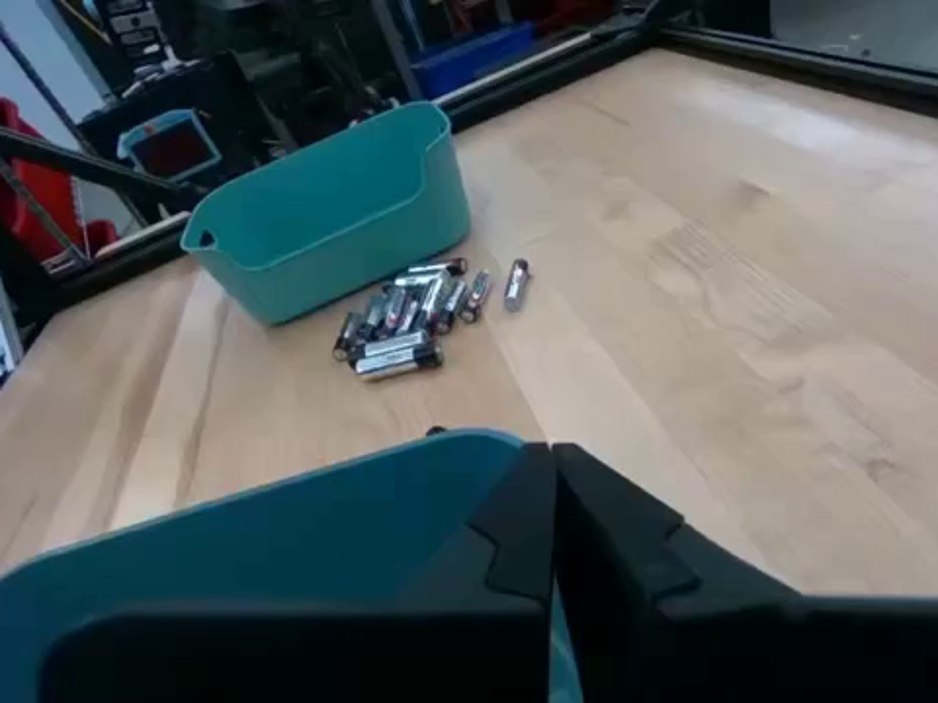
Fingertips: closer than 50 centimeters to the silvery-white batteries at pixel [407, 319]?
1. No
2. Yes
2
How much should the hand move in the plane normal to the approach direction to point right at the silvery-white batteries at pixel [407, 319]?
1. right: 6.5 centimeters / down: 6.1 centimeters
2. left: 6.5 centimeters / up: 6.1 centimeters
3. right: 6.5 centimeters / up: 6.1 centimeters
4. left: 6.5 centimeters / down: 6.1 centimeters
4
